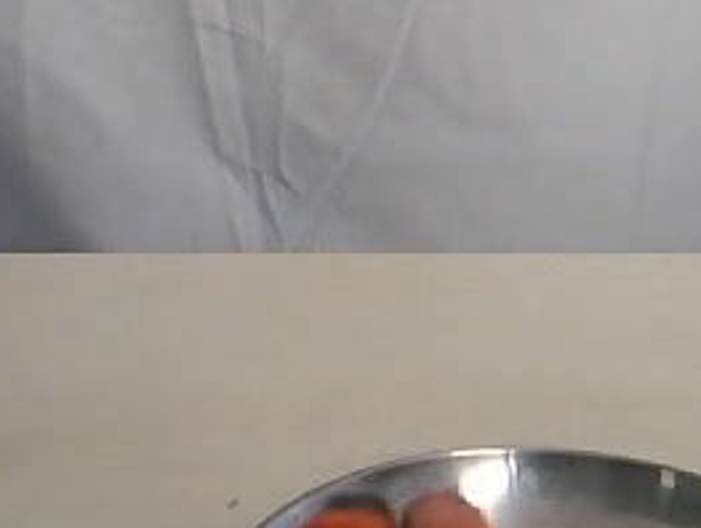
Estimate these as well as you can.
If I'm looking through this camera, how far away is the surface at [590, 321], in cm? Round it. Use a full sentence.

From where the picture was taken, the surface at [590, 321] is about 66 centimeters away.

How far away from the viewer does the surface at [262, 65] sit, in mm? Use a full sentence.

The distance between the lens and the surface at [262, 65] is 821 millimeters.

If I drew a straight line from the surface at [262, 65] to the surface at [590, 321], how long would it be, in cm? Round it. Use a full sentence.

The actual distance between the surface at [262, 65] and the surface at [590, 321] is close to 28 centimeters.

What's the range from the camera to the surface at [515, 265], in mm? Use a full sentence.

Looking through the camera, the surface at [515, 265] is about 722 millimeters away.

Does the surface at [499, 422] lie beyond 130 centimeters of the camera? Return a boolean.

False

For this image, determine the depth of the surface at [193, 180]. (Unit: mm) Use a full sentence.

The surface at [193, 180] sits 846 millimeters from the camera.

